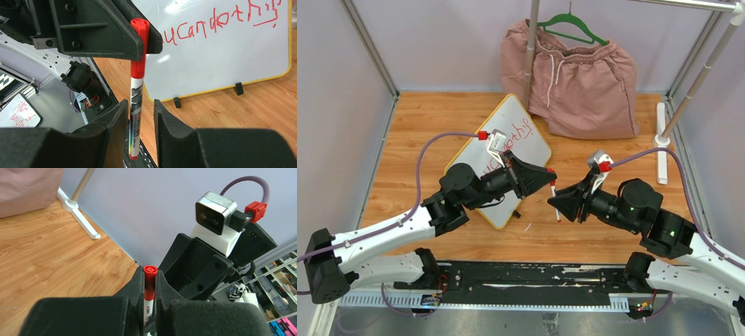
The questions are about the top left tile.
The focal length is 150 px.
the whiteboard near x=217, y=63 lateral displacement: right: 6.9 inches
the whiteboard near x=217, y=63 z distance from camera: 14.2 inches
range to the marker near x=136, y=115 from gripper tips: 0.9 inches
